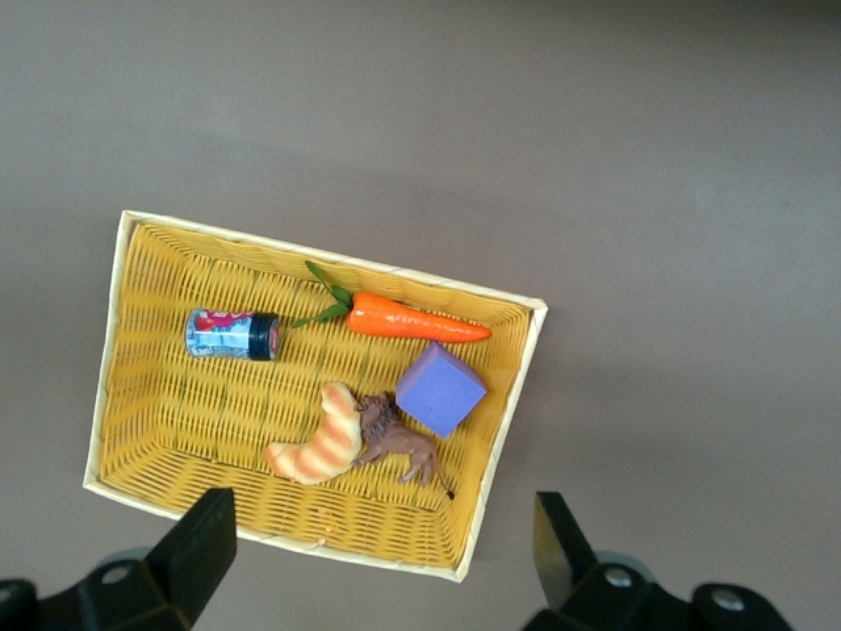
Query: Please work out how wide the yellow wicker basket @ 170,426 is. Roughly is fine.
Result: Approximately 379 millimeters.
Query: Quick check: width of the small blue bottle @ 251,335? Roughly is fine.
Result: Close to 41 millimeters.
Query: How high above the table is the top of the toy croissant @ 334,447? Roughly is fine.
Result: It reaches 38 millimeters.
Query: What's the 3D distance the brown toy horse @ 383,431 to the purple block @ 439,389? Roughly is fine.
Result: Estimated: 82 millimeters.
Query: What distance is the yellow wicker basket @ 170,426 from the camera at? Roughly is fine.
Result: Approximately 537 millimeters.
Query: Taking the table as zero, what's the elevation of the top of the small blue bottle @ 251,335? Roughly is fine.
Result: It reaches 55 millimeters.
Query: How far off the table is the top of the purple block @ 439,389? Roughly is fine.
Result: Its top is 65 millimeters up.
